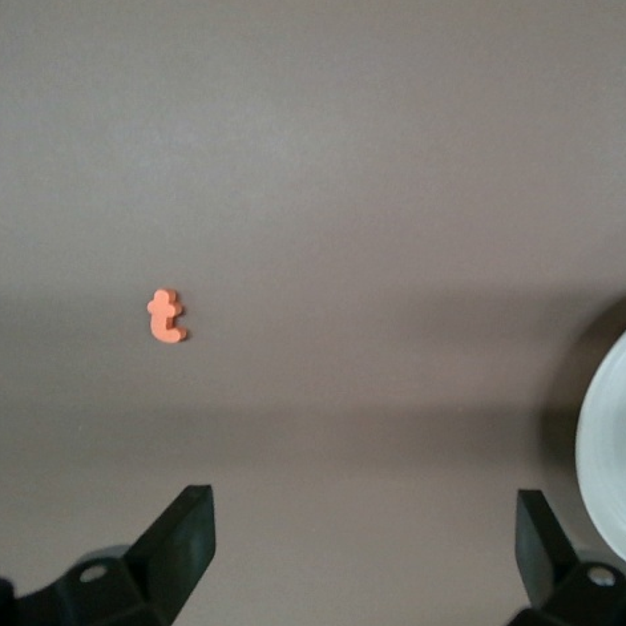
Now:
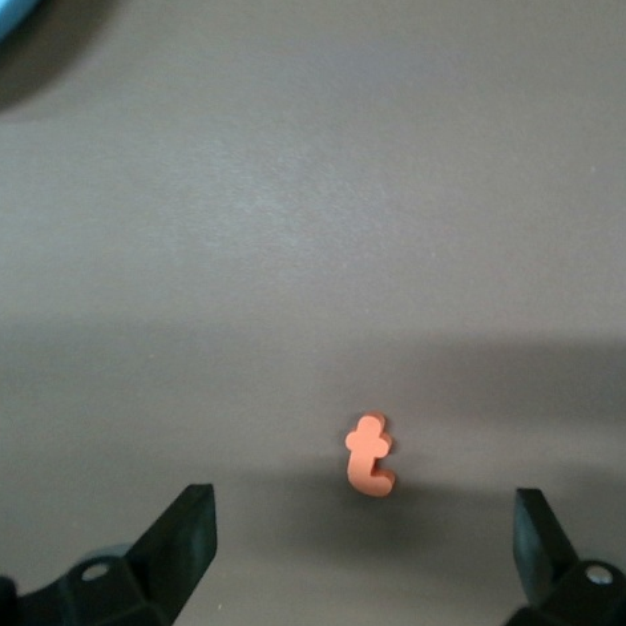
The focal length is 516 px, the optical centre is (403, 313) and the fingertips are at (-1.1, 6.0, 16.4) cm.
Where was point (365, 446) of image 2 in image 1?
[160, 310]
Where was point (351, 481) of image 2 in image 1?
[153, 333]
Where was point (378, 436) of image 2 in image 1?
[168, 303]
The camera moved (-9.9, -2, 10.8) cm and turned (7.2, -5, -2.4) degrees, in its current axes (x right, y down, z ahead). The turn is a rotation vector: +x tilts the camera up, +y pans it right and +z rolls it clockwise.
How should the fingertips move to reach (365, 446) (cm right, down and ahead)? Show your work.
Match in image 1: (160, 310)
Lens distortion: small
With the camera's turn undone = (160, 310) rotated by (-7.2, 5, 2.4) degrees = (211, 365)
Parallax in x = 211 - 365 = -154 px
Pixels from centre = 211 - 403 = -192 px
Depth = (focal length * move right - pixels from centre * move ahead) / parallax = (516 * (-9.9) - (-192) * 10.8) / (-154) = (-5108.4 - (-2073.6)) / (-154) = -3034.8 / (-154) = 19.7 cm
Right of the camera = (x - centre x) * depth / focal length = (365 - 403) * 19.7 / 516 = -1.5 cm
Down from the camera = (y - centre y) * depth / focal length = (446 - 313) * 19.7 / 516 = 5.1 cm
From the fingertips = (right, down, depth) - fingertips = (-1.5, 5.1, 19.7) - (-1.1, 6.0, 16.4) = (-0.4, -0.9, 3.3) cm
Would closing now pinch that exact spot? no
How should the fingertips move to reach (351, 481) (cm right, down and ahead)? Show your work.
Match in image 1: (153, 333)
Lens distortion: small
With the camera's turn undone = (153, 333) rotated by (-7.2, 5, 2.4) degrees = (202, 387)
Parallax in x = 202 - 351 = -149 px
Pixels from centre = 202 - 403 = -201 px
Depth = (focal length * move right - pixels from centre * move ahead) / parallax = (516 * (-9.9) - (-201) * 10.8) / (-149) = (-5108.4 - (-2170.8)) / (-149) = -2937.6 / (-149) = 19.7 cm
Right of the camera = (x - centre x) * depth / focal length = (351 - 403) * 19.7 / 516 = -2.0 cm
Down from the camera = (y - centre y) * depth / focal length = (481 - 313) * 19.7 / 516 = 6.4 cm
From the fingertips = (right, down, depth) - fingertips = (-2.0, 6.4, 19.7) - (-1.1, 6.0, 16.4) = (-0.9, 0.4, 3.3) cm
Would closing now pinch that exact spot? no
